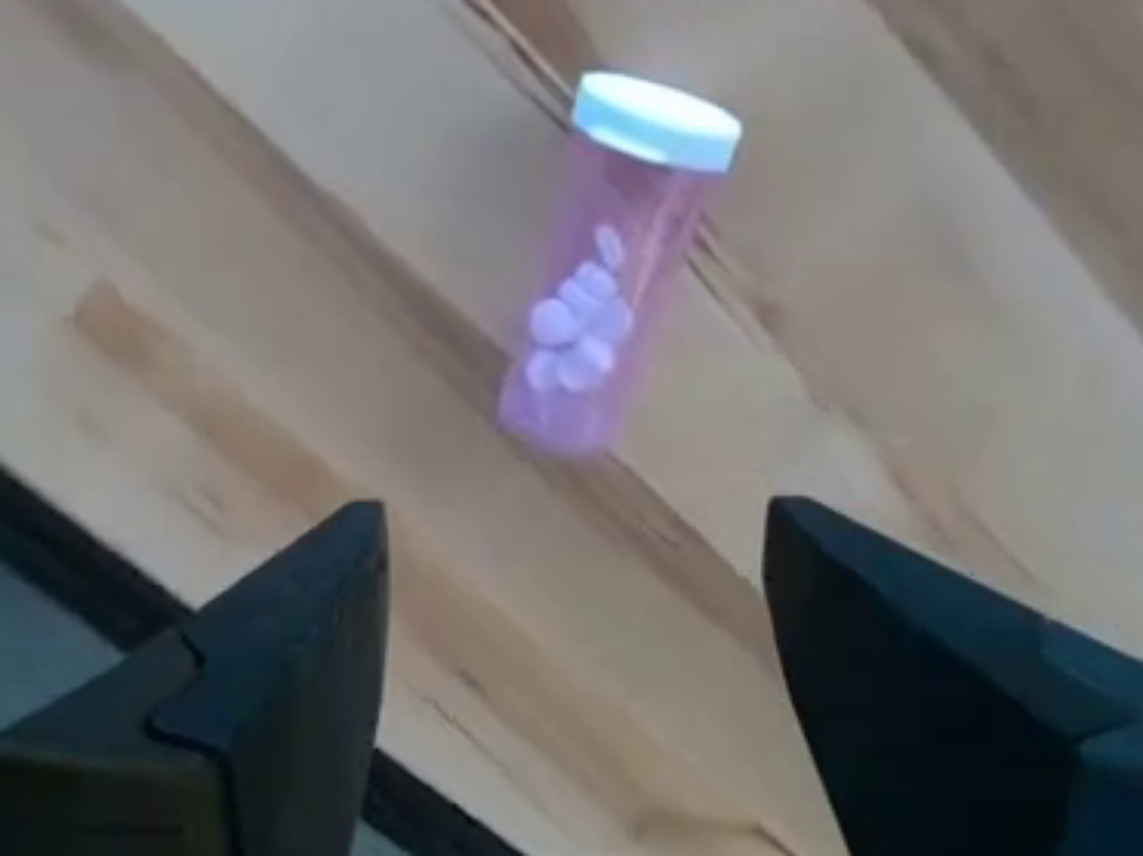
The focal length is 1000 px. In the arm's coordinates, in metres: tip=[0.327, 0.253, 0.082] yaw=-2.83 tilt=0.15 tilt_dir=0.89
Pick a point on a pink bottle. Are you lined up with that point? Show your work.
Pink bottle: pixel (593, 278)
Where the gripper would land: (608, 289)
Error right in the picture ≈ -0.003 m
Error up in the picture ≈ 0.002 m
Picture right, in the arm's axes = (cos(yaw), sin(yaw)) = (cos(-2.83), sin(-2.83)) = (-0.952, -0.307)
Picture up, in the arm's axes = (-sin(yaw), cos(yaw)) = (0.307, -0.952)
Move = error right × picture right + error up × picture up = -0.003 × (-0.952, -0.307) + 0.002 × (0.307, -0.952) = (0.003, -0.001) m
Target = tip + move = (0.327, 0.253) + (0.003, -0.001) = (0.330, 0.252) m
Length of the move = √(0.003² + (-0.001)²) = 0.003 m
Lined up (within 0.02 m)? 0.003 < 0.02, so yes
